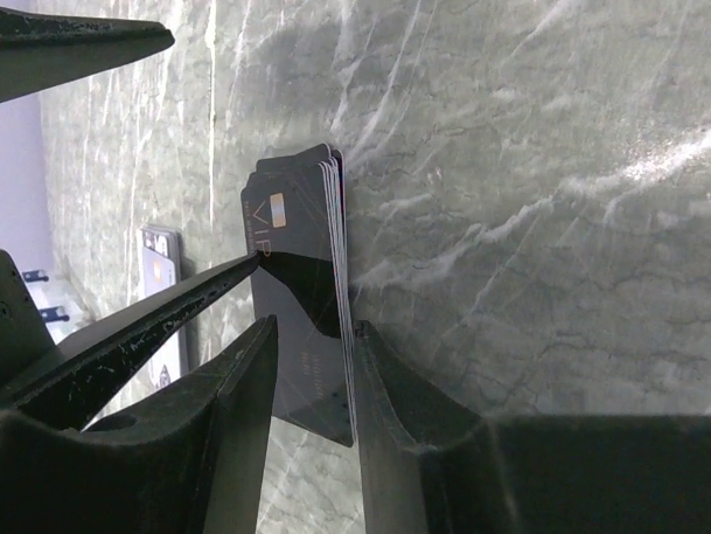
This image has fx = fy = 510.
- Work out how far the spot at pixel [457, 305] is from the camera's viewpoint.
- 12.5 cm.
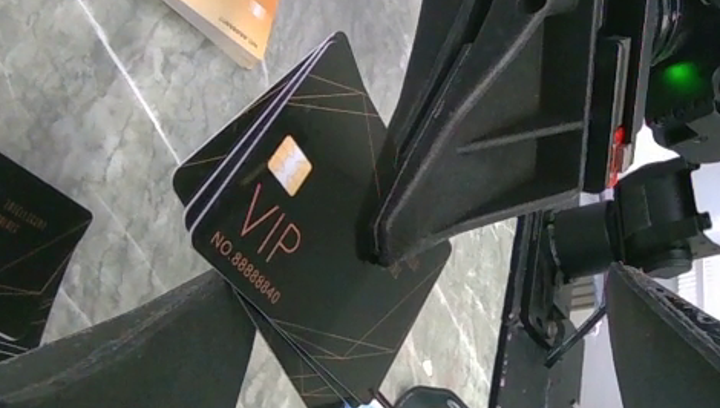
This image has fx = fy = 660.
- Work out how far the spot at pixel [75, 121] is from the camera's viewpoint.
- 28.0 cm.
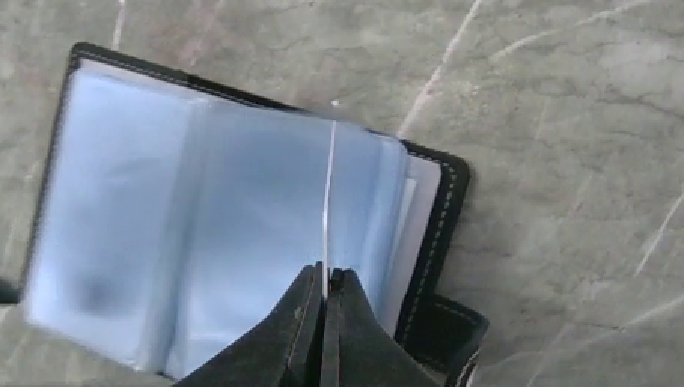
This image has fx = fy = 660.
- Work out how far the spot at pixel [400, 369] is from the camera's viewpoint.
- 8.7 cm.
